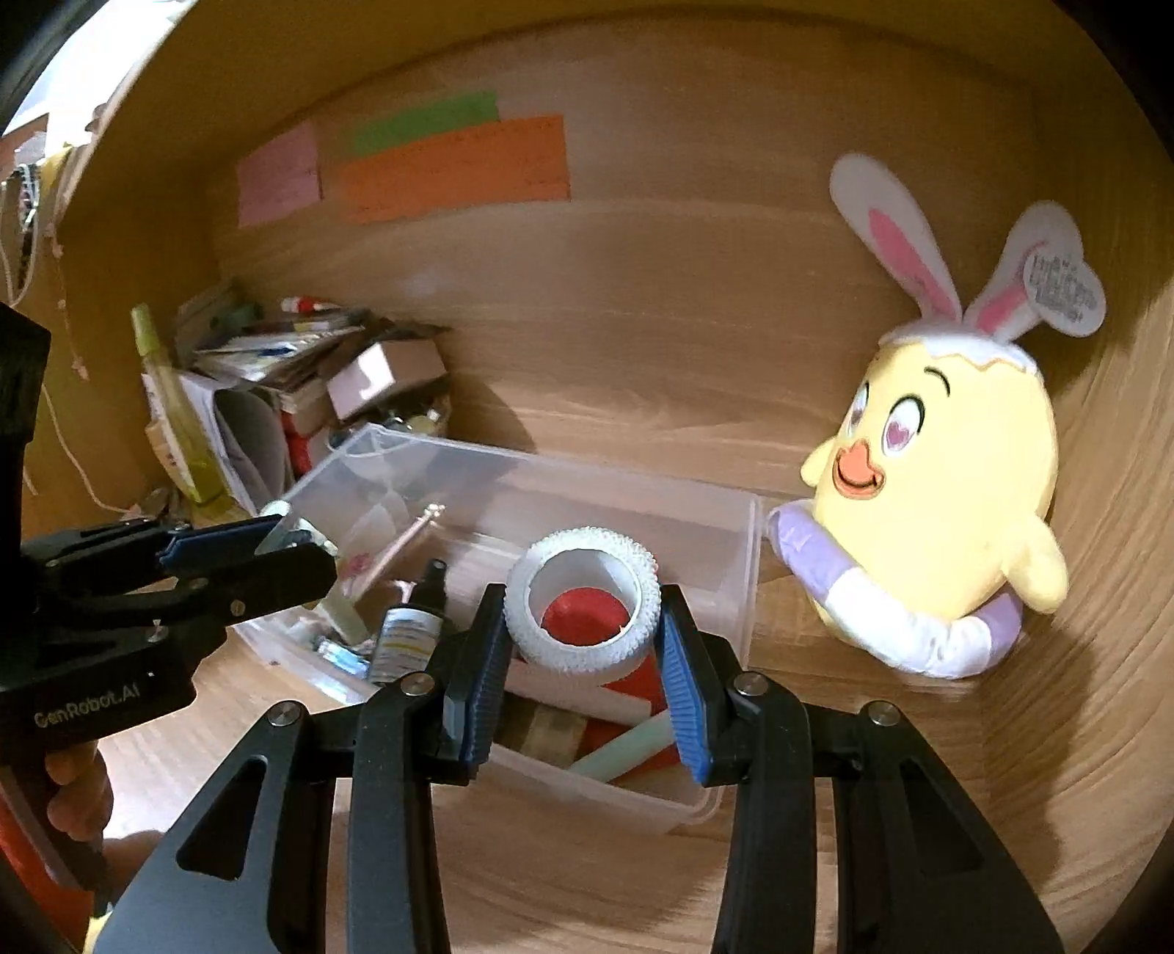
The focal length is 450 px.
Q: After rotating the image 180 degrees, would the pale green tube located at x=650, y=737 be shown lower than the white tape roll located at x=596, y=558?
A: No.
Q: If someone said the white tape roll located at x=596, y=558 is nearer the camera than the pale green tube located at x=650, y=737, would they be right or wrong?
A: Right.
Q: Would the camera flash's light be weaker by the time it reached the pale green tube located at x=650, y=737 than at the white tape roll located at x=596, y=558?
A: Yes.
Q: After flipping this image so top swaps with bottom, is the box located at x=389, y=369 on the left or right?
A: Left.
